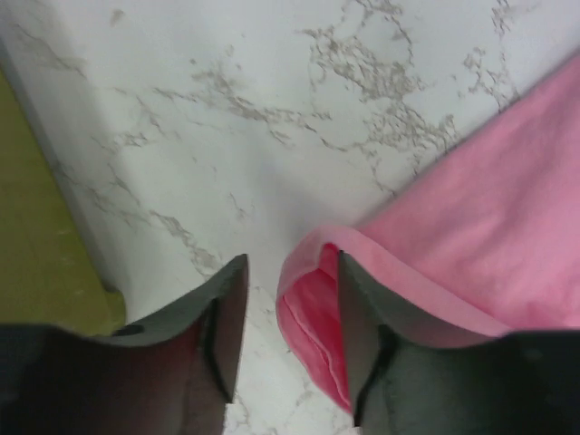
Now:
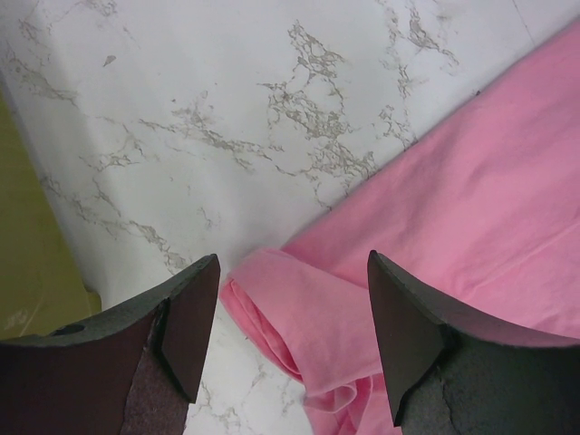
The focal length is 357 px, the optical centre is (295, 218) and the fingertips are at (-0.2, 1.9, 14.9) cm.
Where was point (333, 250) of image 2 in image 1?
[401, 252]
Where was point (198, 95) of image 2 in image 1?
[222, 53]
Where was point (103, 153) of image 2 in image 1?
[117, 132]
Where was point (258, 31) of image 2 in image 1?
out of view
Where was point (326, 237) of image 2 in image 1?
[392, 234]
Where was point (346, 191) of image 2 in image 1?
[415, 170]
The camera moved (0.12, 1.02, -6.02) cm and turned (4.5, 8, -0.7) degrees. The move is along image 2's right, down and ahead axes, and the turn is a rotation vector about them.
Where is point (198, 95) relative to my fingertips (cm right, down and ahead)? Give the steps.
Same point in image 1: (222, 53)
Lens distortion: small
With the camera's turn undone = (222, 53) rotated by (-4.5, -8, 0.7) degrees = (173, 79)
Shift in x = 173 - 198 = -25 px
Pixels from centre = 173 - 295 = -122 px
Depth = (focal length * move right - pixels from centre * move ahead) / shift = (357 * 0.12 - (-122) * (-6.02)) / (-25) = (42.84 - 734.44) / (-25) = -691.6 / (-25) = 27.7 cm
Right of the camera = (x - centre x) * depth / focal length = (198 - 295) * 27.7 / 357 = -7.5 cm
Down from the camera = (y - centre y) * depth / focal length = (95 - 218) * 27.7 / 357 = -9.5 cm
Offset = (right, down, depth) - fingertips = (-7.5, -9.5, 27.7) - (-0.2, 1.9, 14.9) = (-7.3, -11.4, 12.8) cm
Between the fingers? no
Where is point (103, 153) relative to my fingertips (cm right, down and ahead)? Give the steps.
Same point in image 1: (117, 132)
Lens distortion: small
With the camera's turn undone = (117, 132) rotated by (-4.5, -8, 0.7) degrees = (54, 153)
Shift in x = 54 - 103 = -49 px
Pixels from centre = 54 - 295 = -241 px
Depth = (focal length * move right - pixels from centre * move ahead) / shift = (357 * 0.12 - (-241) * (-6.02)) / (-49) = (42.84 - 1450.82) / (-49) = -1407.98 / (-49) = 28.7 cm
Right of the camera = (x - centre x) * depth / focal length = (103 - 295) * 28.7 / 357 = -15.4 cm
Down from the camera = (y - centre y) * depth / focal length = (153 - 218) * 28.7 / 357 = -5.2 cm
Offset = (right, down, depth) - fingertips = (-15.4, -5.2, 28.7) - (-0.2, 1.9, 14.9) = (-15.2, -7.1, 13.8) cm
Between the fingers? no
